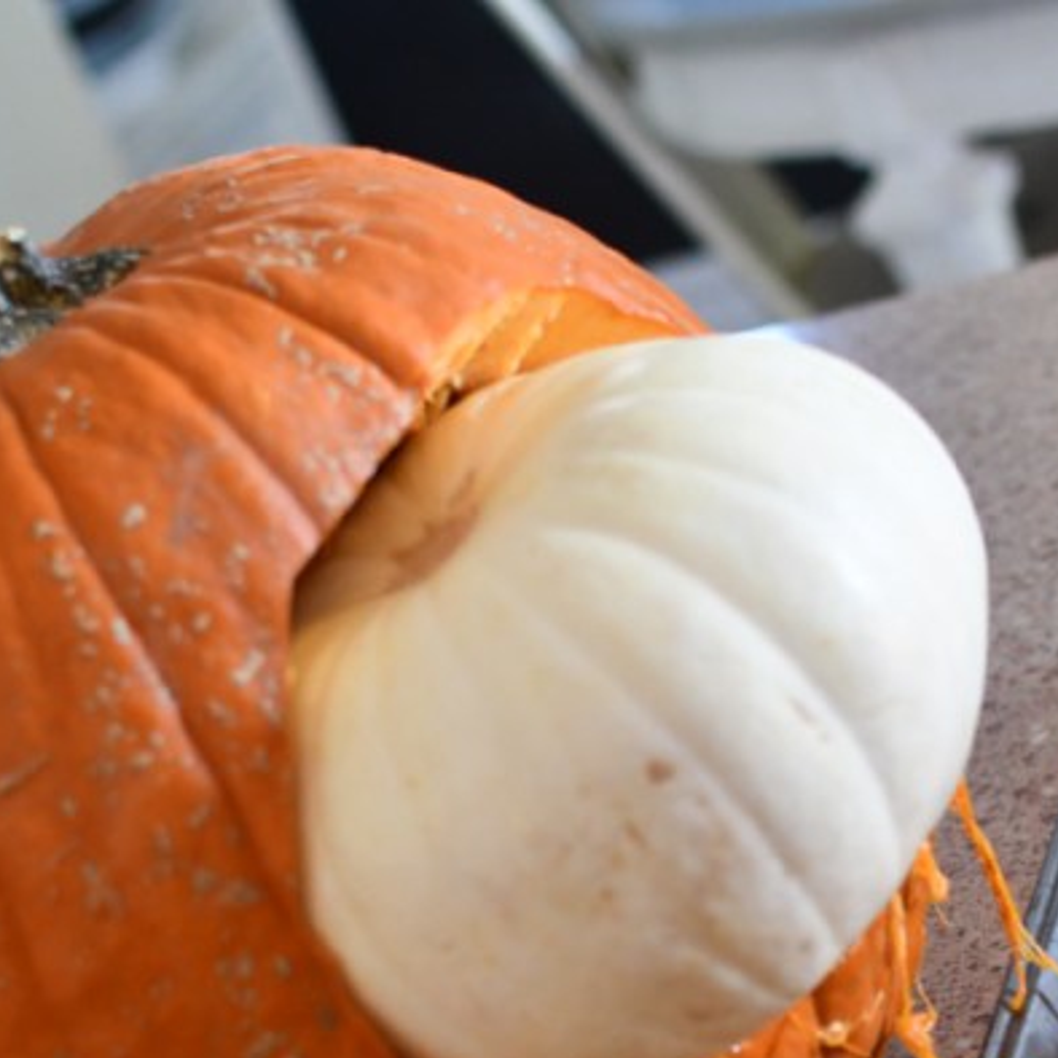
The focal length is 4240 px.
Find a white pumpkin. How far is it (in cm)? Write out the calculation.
Position in the image: (629, 704)
Opposite edges: (404, 1056), (849, 369)
Size in the image = sqrt((849 - 404)^2 + (1056 - 369)^2) = 819 px
Actual size: about 18.0 cm
Depth = focal length * actual size / size in the image = 4240 * 18.0 / 819 = 93.2 cm
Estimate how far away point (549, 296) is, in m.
1.044
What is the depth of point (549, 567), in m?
0.919
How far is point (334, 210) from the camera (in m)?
1.034
